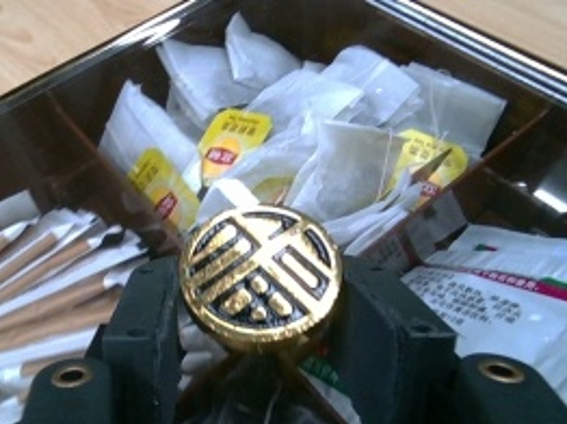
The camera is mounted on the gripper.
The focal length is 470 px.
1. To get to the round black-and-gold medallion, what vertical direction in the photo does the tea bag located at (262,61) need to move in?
down
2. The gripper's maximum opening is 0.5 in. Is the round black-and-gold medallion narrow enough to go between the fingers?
no
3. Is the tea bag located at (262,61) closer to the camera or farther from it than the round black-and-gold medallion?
farther
